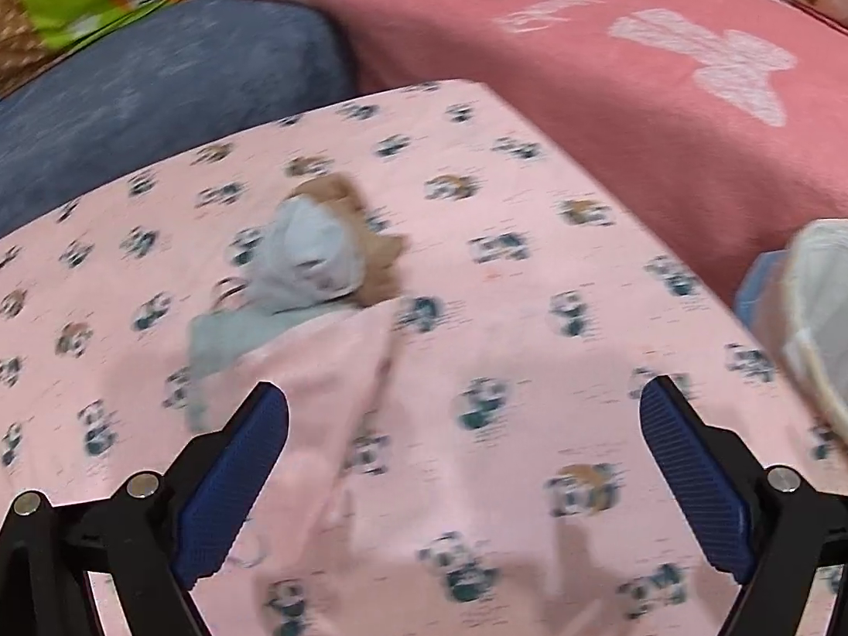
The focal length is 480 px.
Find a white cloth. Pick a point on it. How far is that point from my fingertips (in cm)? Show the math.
Where the fingertips would meet: pixel (464, 375), depth ≈ 13.1 cm
White cloth: pixel (306, 263), depth ≈ 21.3 cm
Forward = object depth - fingertip depth = 21.3 - 13.1 = 8.2 cm
Right of the fingertips ≈ -7.4 cm
Down from the fingertips ≈ -2.9 cm
Total distance = sqrt(forward^2 + right^2 + down^2) = sqrt(8.2^2 + (-7.4)^2 + (-2.9)^2) = 11.4 cm
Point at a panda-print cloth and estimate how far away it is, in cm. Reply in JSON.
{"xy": [499, 577], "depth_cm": 17.9}
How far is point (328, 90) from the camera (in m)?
0.680
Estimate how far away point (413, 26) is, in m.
0.528
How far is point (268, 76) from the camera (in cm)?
57.8
